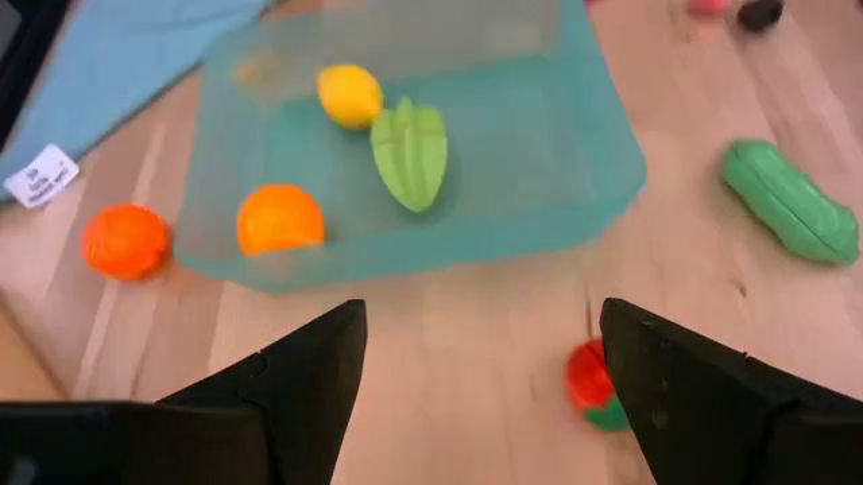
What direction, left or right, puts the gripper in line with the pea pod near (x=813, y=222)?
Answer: right
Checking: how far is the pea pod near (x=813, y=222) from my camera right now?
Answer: 23.1 centimeters
